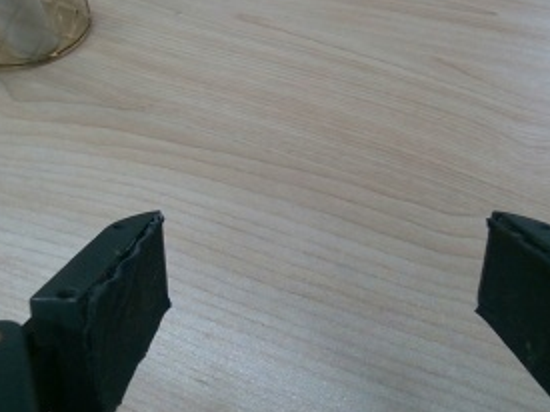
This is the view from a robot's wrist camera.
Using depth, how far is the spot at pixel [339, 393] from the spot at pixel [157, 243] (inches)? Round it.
Somewhere around 3 inches.
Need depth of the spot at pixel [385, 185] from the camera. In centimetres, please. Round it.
Close to 18 centimetres.
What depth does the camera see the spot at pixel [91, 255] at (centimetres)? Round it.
Maybe 8 centimetres.
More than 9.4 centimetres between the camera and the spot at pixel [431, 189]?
yep
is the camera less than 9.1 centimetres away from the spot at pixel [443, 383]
nope
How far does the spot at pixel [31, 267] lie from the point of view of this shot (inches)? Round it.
It's about 6 inches away.
